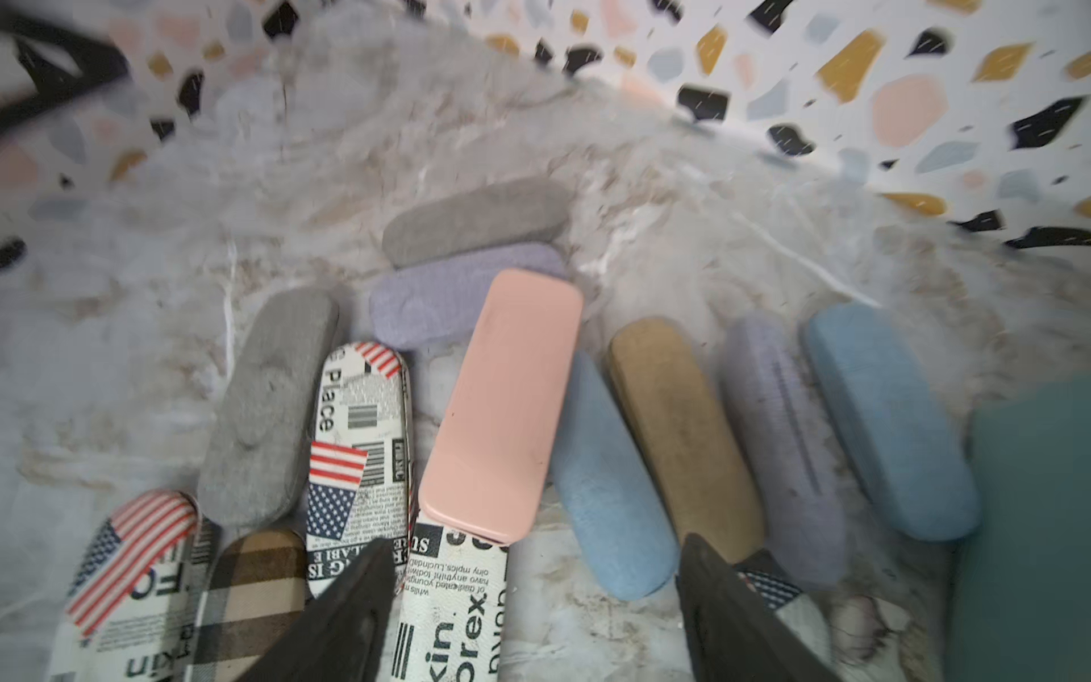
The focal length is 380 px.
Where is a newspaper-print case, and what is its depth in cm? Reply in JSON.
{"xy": [361, 448], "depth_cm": 25.5}
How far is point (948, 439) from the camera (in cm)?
25.5
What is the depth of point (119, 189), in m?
0.38
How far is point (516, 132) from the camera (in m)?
0.41
